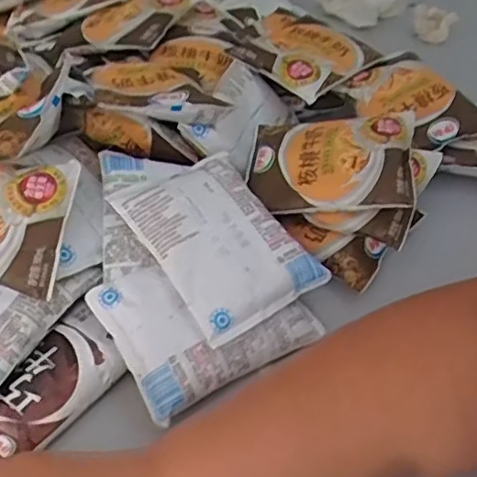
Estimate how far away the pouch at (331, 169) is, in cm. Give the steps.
Endpoints: (248, 168), (410, 159)
Real span ≈ 12.4 cm
Apparent span = √((410 − 248)² + (168 − 159)²) = 162 px
Focal length ≈ 620 px
Distance from the camera = focal length × real span ÷ apparent span = 620 × 12.4 ÷ 162 = 47.5 cm
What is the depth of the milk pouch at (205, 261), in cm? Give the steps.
Endpoints: (174, 174), (273, 314)
Real span ≈ 11.8 cm
Apparent span = √((273 − 174)² + (314 − 174)²) = 171 px
Distance from the camera = focal length × real span ÷ apparent span = 620 × 11.8 ÷ 171 = 42.8 cm
